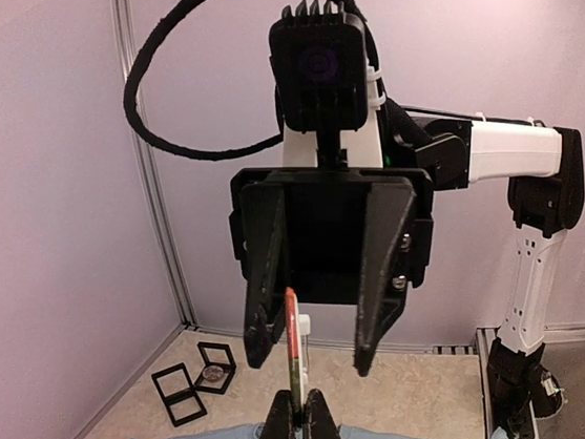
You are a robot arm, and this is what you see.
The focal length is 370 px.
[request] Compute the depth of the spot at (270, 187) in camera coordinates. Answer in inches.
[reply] 6 in
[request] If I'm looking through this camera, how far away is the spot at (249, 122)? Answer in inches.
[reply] 29 in
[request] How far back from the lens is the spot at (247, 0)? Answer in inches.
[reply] 25 in
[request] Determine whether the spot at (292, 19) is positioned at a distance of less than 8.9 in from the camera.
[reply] yes
